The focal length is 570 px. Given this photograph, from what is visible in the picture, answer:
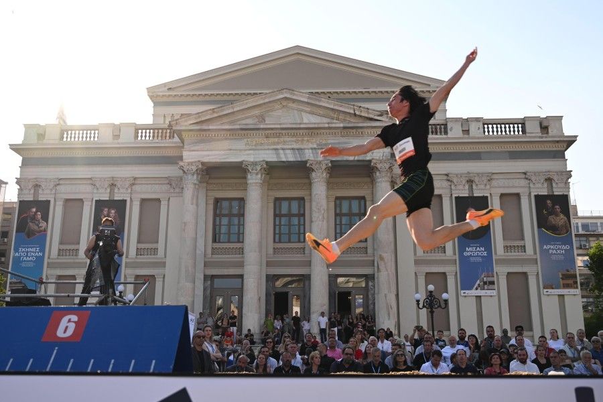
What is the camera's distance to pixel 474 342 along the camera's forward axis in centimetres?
1356

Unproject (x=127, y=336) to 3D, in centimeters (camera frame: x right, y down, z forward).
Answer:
(-151, 118, 497)

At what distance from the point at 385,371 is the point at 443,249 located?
21779 mm

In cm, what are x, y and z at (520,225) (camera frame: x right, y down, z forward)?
(1213, 136, 3169)

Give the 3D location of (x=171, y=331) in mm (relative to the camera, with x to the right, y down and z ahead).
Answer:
(-1124, 1135, 4953)

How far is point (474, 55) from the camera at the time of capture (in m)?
5.63

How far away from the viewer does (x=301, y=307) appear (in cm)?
3064

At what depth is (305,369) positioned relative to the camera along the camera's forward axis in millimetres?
11492

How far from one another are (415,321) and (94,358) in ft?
87.5

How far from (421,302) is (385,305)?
14.7 ft

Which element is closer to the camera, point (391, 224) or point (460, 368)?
point (460, 368)

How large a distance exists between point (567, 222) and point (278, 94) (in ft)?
55.4

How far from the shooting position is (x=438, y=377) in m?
3.08

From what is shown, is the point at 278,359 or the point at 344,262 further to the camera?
the point at 344,262

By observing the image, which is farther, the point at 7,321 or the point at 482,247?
the point at 482,247

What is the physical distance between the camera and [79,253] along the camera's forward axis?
32.3 metres

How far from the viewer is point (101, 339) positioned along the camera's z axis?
4922 mm

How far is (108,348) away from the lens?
4.92m

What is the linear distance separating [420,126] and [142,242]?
94.4 ft

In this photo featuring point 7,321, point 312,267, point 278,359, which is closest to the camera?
point 7,321

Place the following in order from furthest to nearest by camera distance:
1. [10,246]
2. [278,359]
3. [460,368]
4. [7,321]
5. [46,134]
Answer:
1. [10,246]
2. [46,134]
3. [278,359]
4. [460,368]
5. [7,321]

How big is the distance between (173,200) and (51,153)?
803 centimetres

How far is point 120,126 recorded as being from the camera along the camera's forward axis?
112 feet
